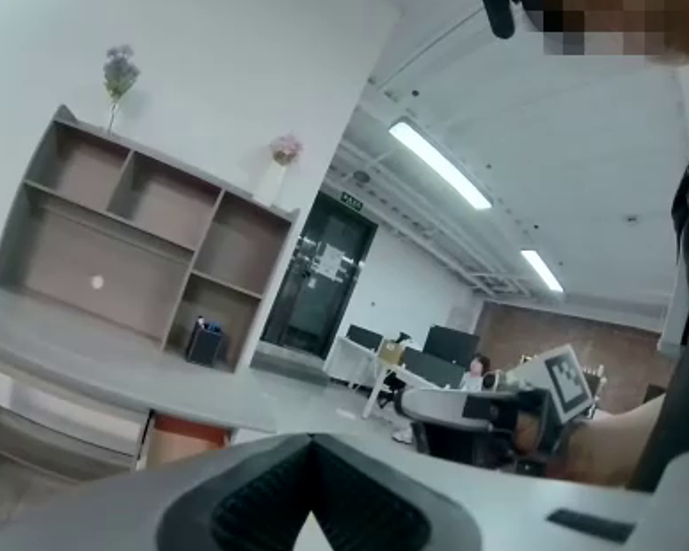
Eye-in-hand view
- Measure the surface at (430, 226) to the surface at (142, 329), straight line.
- Roughly 365 centimeters.
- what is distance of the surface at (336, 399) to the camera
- Roughly 301 centimeters.
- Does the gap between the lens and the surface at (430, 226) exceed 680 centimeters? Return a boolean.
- False
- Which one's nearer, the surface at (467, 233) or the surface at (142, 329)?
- The surface at (142, 329).
